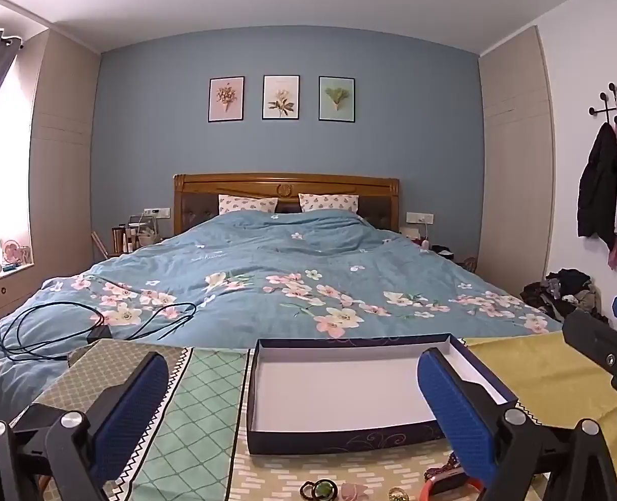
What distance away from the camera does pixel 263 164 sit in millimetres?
2399

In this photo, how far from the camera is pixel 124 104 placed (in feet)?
7.322

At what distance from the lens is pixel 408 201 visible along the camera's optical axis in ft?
8.177

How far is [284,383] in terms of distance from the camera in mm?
363

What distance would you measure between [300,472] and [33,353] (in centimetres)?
69.0

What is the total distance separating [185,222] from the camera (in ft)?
7.640

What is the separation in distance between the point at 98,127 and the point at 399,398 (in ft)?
10.201

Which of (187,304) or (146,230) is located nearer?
(187,304)

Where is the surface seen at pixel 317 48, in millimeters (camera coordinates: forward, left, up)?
(2233, -98, 1707)

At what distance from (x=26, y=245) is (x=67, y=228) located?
0.485m

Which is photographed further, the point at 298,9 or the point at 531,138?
the point at 298,9

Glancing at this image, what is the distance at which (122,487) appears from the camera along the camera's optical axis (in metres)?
0.166

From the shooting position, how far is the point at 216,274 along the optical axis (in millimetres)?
1004

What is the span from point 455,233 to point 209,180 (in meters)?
2.134

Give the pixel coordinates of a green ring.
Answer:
(398, 497)

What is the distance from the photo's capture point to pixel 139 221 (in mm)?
2420

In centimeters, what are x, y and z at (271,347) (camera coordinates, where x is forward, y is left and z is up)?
(41.6, 5.1, -13.5)

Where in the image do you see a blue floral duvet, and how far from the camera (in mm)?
[289,284], 896 mm

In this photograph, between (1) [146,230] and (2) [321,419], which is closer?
(2) [321,419]

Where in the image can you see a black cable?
[51, 328]

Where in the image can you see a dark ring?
[314, 490]

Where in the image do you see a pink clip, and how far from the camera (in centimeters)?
(348, 495), 19.6 centimeters
